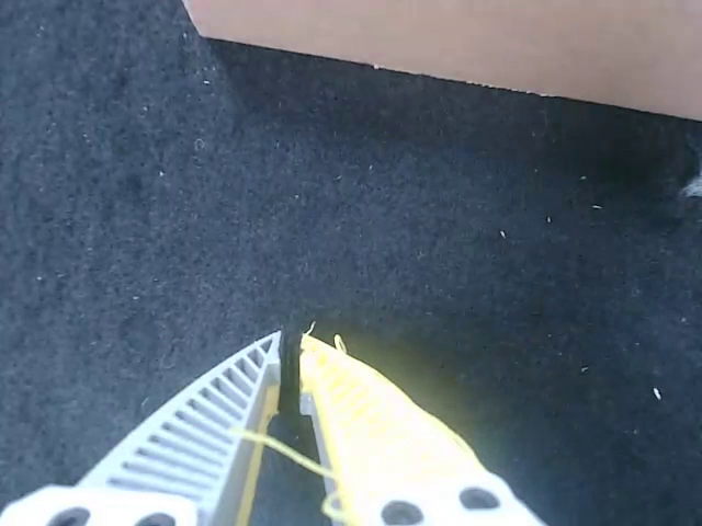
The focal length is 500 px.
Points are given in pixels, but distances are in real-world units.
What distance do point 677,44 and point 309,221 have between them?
0.107 m

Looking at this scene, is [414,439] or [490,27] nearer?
[414,439]

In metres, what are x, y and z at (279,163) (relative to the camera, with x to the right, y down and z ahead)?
(-0.017, -0.027, 0.143)

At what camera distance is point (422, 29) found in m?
0.139

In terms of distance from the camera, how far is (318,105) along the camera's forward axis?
0.145 m

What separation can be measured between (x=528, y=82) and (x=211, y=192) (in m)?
0.101

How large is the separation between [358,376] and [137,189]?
8.4cm

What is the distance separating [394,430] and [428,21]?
0.106 meters

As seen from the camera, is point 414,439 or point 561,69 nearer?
point 414,439

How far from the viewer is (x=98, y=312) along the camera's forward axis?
0.138 m

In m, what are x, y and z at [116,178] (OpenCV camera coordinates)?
(-0.063, -0.022, 0.142)

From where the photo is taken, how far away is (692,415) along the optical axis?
0.142 meters

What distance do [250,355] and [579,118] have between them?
0.121 m

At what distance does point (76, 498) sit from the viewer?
0.071 m

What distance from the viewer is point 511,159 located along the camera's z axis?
0.148 m

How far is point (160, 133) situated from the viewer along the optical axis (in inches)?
5.67

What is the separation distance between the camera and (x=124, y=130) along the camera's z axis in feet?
0.473

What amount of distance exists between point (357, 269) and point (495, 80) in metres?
0.074

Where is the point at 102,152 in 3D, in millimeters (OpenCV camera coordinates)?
(-68, -30, 143)

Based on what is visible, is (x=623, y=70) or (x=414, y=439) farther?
(x=623, y=70)

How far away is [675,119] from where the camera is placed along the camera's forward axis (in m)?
0.154
